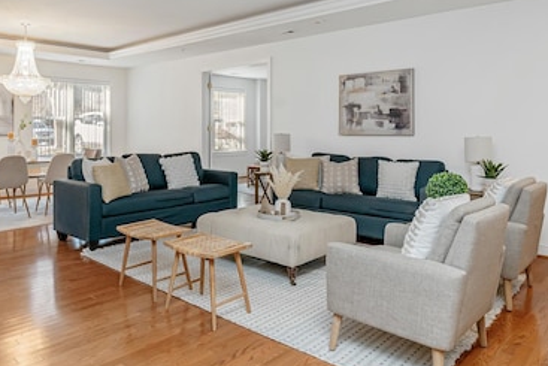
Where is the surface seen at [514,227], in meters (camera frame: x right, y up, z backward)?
(1.60, -0.28, -3.11)

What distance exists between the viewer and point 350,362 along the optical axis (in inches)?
98.9

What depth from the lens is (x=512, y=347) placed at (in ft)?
8.82

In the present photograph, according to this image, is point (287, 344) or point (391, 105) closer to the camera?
point (287, 344)

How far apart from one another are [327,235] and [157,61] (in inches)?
237

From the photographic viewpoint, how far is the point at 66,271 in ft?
13.1

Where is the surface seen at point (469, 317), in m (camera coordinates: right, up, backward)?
(0.95, -0.64, -2.33)

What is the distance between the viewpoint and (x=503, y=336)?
2.82 meters

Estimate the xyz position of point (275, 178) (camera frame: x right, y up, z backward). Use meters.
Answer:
(0.01, 0.05, -3.84)

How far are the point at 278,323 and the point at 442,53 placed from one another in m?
3.56

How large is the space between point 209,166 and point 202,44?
2.26 metres

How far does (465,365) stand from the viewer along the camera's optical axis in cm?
249

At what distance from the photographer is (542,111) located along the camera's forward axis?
436cm

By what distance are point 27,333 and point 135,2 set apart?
3.64 metres

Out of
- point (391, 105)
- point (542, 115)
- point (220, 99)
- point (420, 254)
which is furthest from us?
point (220, 99)

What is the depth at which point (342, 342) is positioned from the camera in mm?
2726

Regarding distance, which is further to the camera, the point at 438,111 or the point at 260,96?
the point at 260,96

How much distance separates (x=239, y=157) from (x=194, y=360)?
26.7ft

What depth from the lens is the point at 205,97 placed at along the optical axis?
7882 mm

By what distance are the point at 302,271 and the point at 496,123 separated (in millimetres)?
2543

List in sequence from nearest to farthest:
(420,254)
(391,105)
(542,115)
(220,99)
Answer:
(420,254) → (542,115) → (391,105) → (220,99)

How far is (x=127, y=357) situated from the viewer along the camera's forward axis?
2558 millimetres

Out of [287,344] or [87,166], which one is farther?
[87,166]
